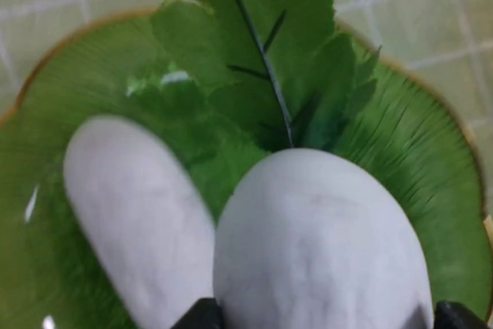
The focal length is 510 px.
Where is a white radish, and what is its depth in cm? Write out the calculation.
Position in the image: (140, 209)
Edges: (92, 246), (195, 188)
Size in the image = √((195 - 92)² + (246 - 188)²) = 118 px
Real size ≈ 5.2 cm
Distance from the camera = focal length × real size / size in the image = 510 × 5.2 / 118 = 22.5 cm
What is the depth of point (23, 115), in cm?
22.8
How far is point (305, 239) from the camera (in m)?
0.104
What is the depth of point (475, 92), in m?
0.271
